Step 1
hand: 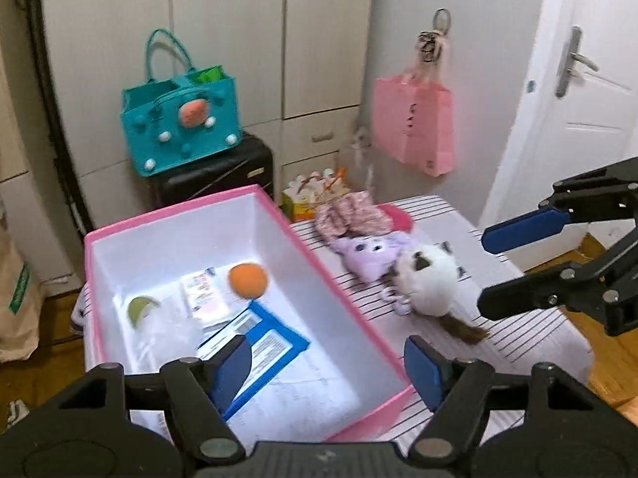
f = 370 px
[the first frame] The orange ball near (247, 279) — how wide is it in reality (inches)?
1.8 inches

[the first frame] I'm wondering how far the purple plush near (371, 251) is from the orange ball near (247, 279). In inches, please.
5.9 inches

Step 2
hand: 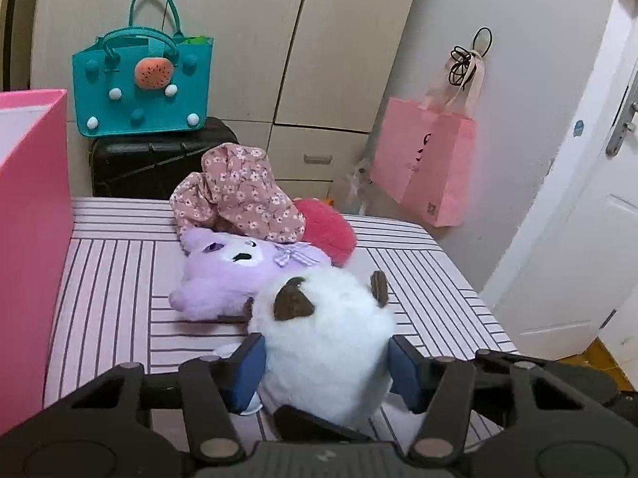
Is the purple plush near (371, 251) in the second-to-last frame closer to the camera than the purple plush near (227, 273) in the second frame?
No

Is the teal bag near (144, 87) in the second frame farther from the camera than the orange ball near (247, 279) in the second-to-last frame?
Yes

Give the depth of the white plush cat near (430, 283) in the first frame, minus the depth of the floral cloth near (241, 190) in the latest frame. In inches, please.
6.6 inches

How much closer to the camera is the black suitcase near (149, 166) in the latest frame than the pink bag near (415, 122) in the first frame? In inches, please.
12.8 inches

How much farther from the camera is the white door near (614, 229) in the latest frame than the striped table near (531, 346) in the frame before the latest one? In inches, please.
15.3 inches

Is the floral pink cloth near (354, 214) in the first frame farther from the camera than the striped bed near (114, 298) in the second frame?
Yes

